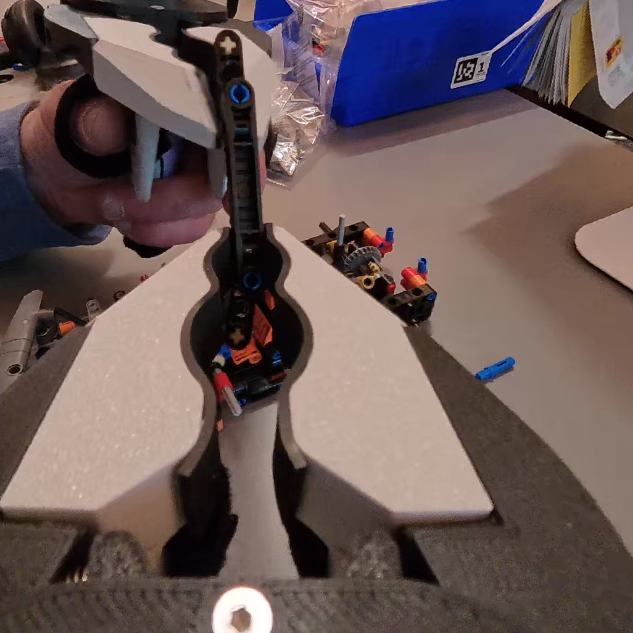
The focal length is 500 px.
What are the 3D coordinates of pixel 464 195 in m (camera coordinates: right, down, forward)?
(0.110, -0.096, 0.398)

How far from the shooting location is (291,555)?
0.704 feet

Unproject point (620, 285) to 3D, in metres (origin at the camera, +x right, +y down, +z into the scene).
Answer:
(0.181, -0.022, 0.333)

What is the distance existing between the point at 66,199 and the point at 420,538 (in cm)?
26.4

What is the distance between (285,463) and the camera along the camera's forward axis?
7.8 centimetres

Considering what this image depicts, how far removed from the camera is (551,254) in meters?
0.352

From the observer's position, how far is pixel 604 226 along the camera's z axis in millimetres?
367

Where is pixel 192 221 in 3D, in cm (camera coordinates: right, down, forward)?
(-6.5, -4.9, 24.3)

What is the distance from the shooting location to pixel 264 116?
0.145 metres

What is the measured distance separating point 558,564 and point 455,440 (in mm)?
18

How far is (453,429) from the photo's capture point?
79mm

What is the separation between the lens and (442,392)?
0.085 m

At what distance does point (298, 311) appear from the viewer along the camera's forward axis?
99mm

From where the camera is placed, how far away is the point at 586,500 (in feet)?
0.238
